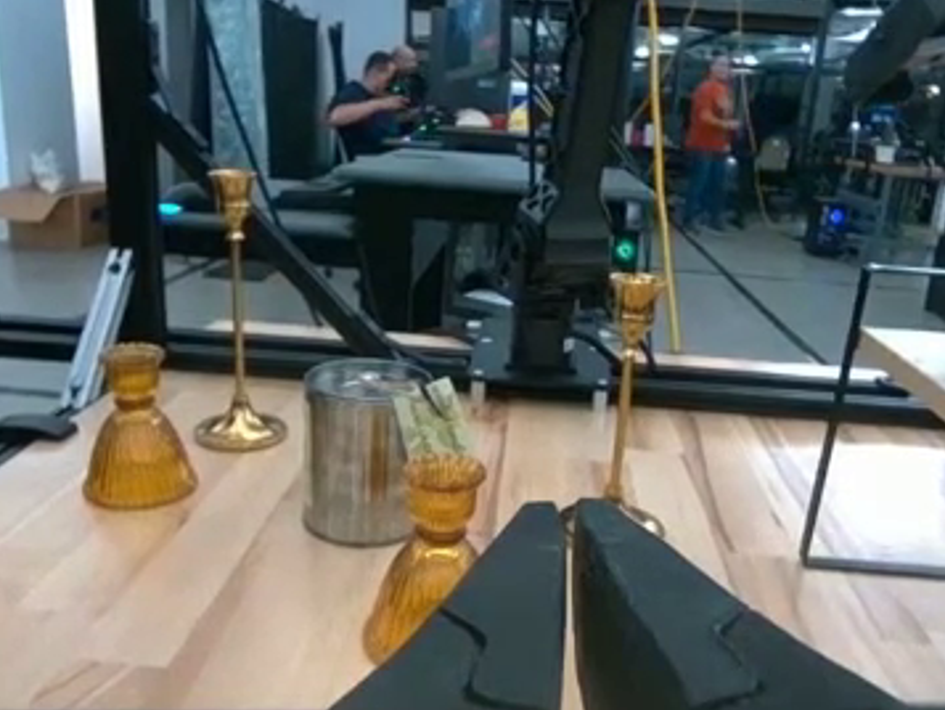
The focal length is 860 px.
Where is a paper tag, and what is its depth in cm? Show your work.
Location: (432, 422)
Endpoints: (401, 430), (465, 414)
Size in the image = sqrt((465 - 401)**2 + (430 - 414)**2) = 66 px
Actual size ~ 3.6 cm
Depth = focal length * actual size / size in the image = 860 * 3.6 / 66 = 46.9 cm
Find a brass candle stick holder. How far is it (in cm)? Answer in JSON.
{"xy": [639, 290], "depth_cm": 47.9}
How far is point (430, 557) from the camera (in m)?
0.395
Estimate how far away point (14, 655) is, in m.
0.386
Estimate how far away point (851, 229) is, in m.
5.470
